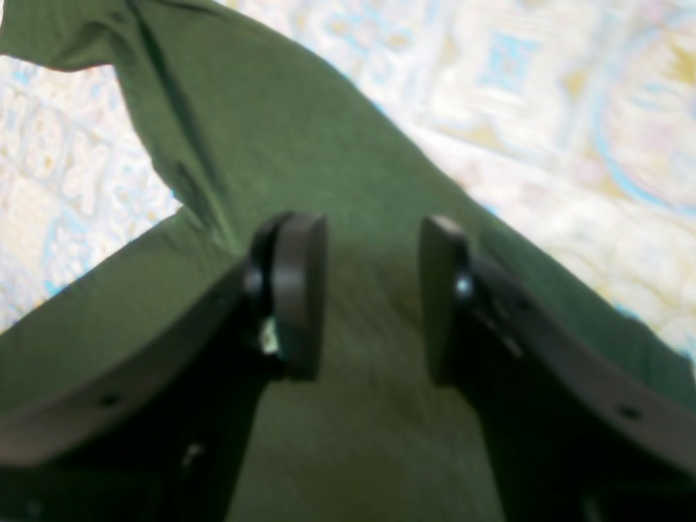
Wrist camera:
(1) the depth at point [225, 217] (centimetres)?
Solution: 28 centimetres
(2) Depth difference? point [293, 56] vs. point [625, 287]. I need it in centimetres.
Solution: 10 centimetres
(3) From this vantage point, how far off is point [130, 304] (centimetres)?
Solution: 32 centimetres
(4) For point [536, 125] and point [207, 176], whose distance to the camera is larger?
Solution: point [207, 176]
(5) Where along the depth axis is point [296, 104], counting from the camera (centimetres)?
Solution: 27 centimetres
